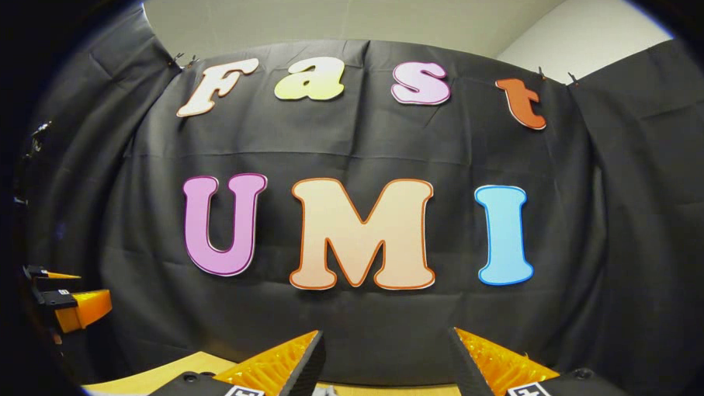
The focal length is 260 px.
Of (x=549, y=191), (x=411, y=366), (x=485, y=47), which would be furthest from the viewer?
(x=485, y=47)

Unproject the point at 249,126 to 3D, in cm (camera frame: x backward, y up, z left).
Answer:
(-68.3, 25.0, 31.3)

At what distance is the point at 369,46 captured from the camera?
842mm

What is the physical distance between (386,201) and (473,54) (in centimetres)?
88.4

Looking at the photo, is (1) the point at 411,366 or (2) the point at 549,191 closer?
(1) the point at 411,366

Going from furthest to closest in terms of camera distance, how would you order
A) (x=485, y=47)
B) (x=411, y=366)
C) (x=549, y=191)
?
(x=485, y=47), (x=549, y=191), (x=411, y=366)

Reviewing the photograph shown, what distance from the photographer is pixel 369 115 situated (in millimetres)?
715

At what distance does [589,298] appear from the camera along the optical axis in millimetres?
444

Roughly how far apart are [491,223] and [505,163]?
23.0 cm

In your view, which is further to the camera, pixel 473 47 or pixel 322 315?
pixel 473 47

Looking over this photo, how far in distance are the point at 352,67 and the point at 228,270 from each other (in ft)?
2.681

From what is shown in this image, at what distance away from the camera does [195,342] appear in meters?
0.531

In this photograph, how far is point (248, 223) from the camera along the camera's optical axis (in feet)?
1.974

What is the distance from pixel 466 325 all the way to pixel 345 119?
713mm

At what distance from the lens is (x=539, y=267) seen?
0.516 m

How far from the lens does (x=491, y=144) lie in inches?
26.22

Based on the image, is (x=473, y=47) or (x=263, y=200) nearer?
(x=263, y=200)

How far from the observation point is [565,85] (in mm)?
794

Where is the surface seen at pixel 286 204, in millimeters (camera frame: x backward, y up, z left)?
(-624, -16, 167)

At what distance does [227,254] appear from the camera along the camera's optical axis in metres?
0.588

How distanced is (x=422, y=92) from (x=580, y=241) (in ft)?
2.513

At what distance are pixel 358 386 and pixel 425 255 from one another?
454 millimetres

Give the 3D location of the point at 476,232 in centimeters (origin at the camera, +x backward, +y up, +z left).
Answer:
(-57.6, -9.6, -31.9)
